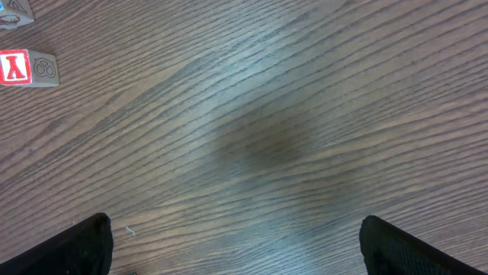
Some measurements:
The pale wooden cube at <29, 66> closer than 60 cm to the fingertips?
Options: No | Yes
Yes
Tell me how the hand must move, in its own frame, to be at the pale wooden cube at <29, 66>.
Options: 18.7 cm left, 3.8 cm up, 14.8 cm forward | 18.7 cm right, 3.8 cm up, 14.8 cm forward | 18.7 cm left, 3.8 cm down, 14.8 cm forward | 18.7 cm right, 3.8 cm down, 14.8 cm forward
18.7 cm left, 3.8 cm up, 14.8 cm forward
